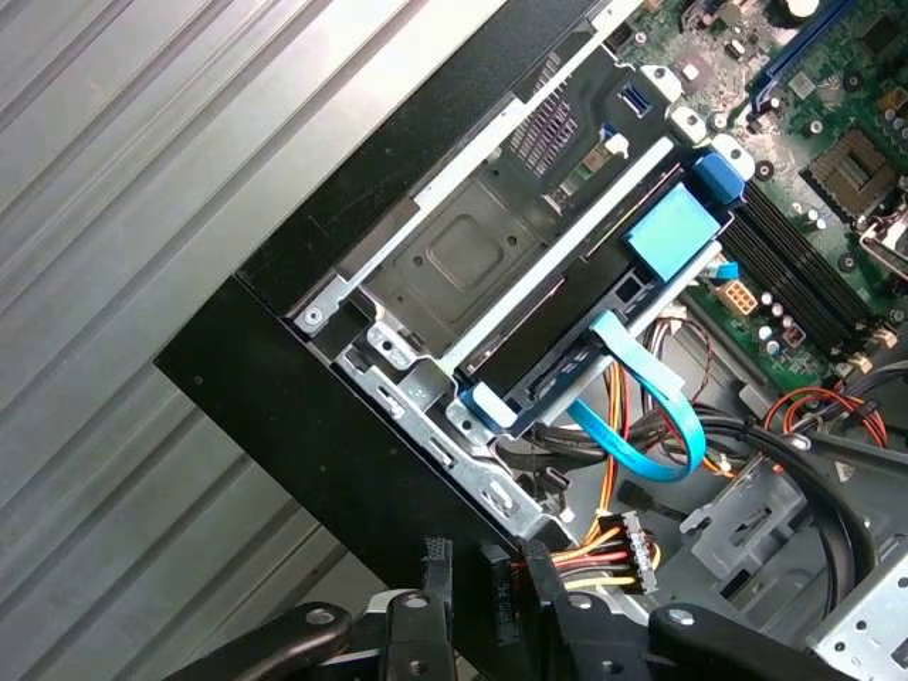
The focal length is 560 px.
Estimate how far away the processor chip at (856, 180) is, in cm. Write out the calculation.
True size ≈ 4.2 cm
Edges: (830, 149), (876, 203)
Size in the image = √((876 - 830)² + (203 - 149)²) = 71 px
Distance from the camera = focal length · true size / size in the image = 560 · 4.2 / 71 = 33.1 cm
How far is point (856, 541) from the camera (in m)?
0.234
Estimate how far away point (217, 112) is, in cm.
33.0
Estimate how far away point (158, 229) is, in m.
0.332
